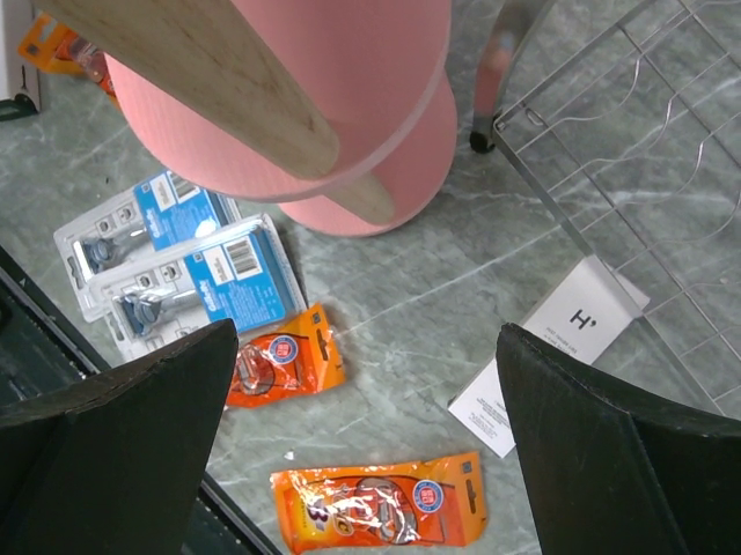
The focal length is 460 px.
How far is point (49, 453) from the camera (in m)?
0.066
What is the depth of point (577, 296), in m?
0.343
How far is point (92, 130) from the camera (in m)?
0.466
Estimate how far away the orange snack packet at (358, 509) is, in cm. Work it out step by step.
Real size ≈ 18.1 cm
Endpoints: (278, 518), (483, 497)
Apparent size = √((483 - 278)² + (518 - 497)²) = 206 px
Depth = focal length × real size / apparent size = 460 × 18.1 / 206 = 40.4 cm
